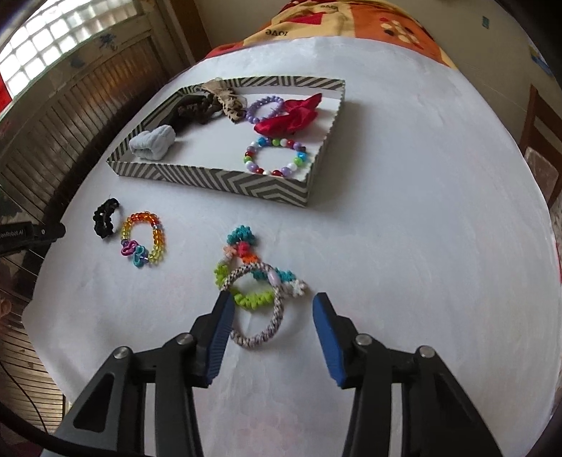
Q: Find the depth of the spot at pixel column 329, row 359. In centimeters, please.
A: Looking through the camera, the spot at pixel column 329, row 359 is about 7.7 centimeters away.
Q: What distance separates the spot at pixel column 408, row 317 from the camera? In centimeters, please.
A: The distance between the lens and the spot at pixel column 408, row 317 is 13.9 centimeters.
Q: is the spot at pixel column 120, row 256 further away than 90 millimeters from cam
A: Yep.
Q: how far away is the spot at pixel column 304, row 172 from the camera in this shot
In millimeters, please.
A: The z-distance from the camera to the spot at pixel column 304, row 172 is 220 millimeters.
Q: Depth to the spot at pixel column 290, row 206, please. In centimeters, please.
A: The distance from the camera to the spot at pixel column 290, row 206 is 20.4 centimeters.
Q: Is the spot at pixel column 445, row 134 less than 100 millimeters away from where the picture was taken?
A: Nope.
